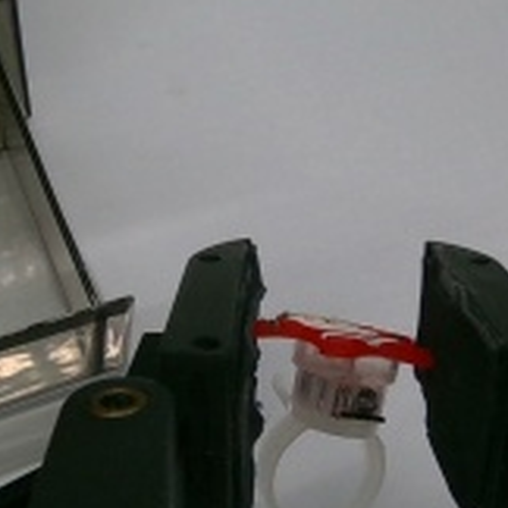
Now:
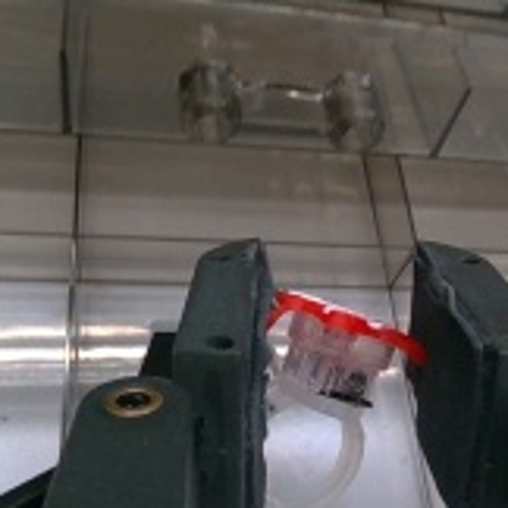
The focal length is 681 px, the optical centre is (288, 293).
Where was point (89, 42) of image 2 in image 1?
out of view
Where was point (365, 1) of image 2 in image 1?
out of view
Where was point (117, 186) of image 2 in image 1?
out of view
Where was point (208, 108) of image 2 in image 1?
out of view
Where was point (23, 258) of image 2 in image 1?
out of view
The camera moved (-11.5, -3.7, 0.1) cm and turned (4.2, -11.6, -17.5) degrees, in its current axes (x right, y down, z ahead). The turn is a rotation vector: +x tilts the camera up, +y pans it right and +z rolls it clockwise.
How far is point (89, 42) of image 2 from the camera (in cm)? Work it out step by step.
Same point in image 1: out of view, so can't triangulate
Estimated depth: about 10.5 cm
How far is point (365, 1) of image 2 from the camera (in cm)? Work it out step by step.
Same point in image 1: out of view, so can't triangulate
Estimated depth: about 10.5 cm
